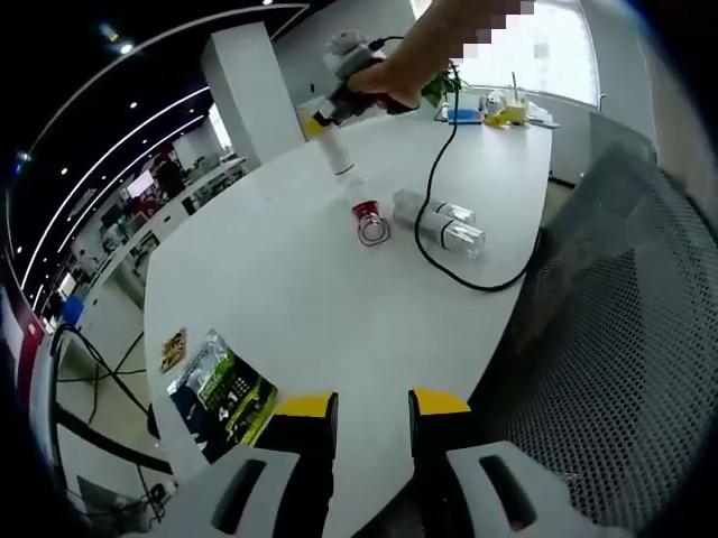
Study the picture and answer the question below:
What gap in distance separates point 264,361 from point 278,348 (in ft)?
0.070

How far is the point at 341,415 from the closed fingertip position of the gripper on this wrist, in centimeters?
6.7

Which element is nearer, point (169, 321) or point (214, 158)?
point (169, 321)

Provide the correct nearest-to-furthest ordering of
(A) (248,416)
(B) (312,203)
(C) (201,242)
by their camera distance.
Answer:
1. (A) (248,416)
2. (B) (312,203)
3. (C) (201,242)

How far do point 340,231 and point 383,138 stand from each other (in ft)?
1.968

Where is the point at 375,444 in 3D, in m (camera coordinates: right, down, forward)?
(0.004, 0.115, 0.142)

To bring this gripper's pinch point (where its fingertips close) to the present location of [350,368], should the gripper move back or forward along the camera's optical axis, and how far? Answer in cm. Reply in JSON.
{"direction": "forward", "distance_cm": 6.7}

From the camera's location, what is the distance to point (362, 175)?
0.486 meters

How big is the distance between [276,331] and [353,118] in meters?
3.277

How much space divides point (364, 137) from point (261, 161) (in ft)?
6.941

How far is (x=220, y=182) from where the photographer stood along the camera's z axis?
2953 millimetres

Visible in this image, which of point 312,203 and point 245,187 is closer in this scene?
point 312,203

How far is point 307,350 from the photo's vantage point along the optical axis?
213mm

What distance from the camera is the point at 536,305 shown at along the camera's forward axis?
0.597 ft

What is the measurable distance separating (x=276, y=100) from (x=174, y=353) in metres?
3.036

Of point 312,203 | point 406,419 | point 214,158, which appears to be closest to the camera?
point 406,419

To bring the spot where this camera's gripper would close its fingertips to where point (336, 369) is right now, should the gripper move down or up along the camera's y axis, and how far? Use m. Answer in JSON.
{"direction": "down", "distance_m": 0.022}

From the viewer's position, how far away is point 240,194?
0.709 m

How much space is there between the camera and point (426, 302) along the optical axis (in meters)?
0.219

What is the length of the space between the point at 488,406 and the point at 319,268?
9.44 inches

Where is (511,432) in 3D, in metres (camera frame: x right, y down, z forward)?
(0.098, 0.103, 0.121)

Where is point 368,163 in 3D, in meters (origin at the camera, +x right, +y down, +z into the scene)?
(-0.005, -0.307, 0.545)

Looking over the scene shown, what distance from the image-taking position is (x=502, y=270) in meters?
0.221

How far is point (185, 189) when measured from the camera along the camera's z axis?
2243mm

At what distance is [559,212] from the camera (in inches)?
10.16

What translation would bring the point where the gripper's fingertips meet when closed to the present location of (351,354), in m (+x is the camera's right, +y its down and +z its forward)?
(-0.014, 0.011, 0.076)
